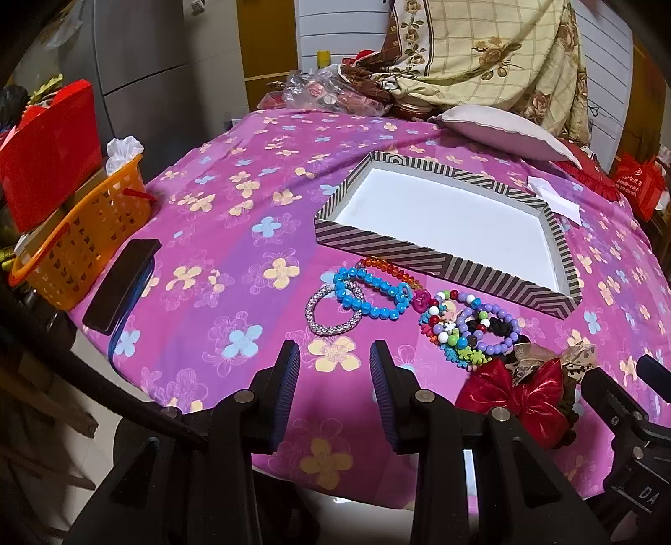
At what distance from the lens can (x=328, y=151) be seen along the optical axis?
49.9 cm

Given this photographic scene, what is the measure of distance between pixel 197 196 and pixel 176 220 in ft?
0.263

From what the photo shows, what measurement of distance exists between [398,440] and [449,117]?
639 millimetres

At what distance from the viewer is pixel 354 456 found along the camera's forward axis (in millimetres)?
160

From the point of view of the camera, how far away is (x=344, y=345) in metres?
0.222

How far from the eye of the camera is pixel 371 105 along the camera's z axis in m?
0.774

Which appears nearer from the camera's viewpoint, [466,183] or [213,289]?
[213,289]

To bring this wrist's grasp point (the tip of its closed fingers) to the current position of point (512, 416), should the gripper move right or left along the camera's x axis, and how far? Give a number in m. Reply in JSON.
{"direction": "right", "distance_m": 0.058}

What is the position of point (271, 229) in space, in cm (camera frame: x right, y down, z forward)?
(-8.5, -6.9, 32.9)

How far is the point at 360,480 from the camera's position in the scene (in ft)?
0.484

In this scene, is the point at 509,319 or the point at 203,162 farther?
the point at 203,162

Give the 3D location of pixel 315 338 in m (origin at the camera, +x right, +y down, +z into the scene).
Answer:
(-0.018, 0.052, 0.227)

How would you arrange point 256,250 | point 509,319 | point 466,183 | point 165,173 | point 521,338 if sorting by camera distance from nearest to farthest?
point 521,338 < point 509,319 < point 256,250 < point 466,183 < point 165,173

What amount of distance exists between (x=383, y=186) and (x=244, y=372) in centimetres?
33.7

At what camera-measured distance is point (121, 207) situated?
0.301 metres

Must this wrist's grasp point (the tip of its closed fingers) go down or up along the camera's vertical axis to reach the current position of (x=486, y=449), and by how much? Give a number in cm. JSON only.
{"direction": "down", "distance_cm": 1.7}

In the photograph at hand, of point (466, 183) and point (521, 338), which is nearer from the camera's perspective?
point (521, 338)

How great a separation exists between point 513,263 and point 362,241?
20.4 cm

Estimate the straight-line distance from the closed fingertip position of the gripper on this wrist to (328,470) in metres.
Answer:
0.107

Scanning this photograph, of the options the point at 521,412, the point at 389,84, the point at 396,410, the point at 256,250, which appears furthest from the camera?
the point at 389,84

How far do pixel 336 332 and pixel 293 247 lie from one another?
0.412ft

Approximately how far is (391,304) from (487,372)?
0.114 meters

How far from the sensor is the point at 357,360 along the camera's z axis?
0.698 ft

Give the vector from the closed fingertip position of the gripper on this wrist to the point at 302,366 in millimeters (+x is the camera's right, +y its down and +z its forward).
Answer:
(-28, 37, 80)

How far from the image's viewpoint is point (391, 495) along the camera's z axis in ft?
0.451

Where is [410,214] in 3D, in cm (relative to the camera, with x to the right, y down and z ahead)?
(10.4, -9.3, 34.1)

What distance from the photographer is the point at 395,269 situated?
0.270 m
